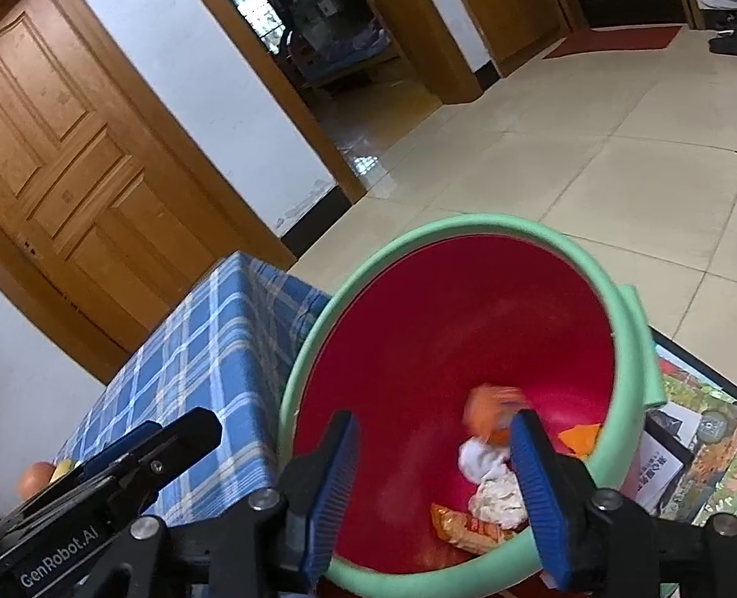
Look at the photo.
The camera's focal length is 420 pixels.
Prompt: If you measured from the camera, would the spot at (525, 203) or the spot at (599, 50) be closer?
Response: The spot at (525, 203).

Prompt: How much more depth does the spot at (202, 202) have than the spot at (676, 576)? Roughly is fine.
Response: 6 feet.

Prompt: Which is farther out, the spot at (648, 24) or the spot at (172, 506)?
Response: The spot at (648, 24).

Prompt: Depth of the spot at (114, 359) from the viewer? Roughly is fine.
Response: 5 feet.

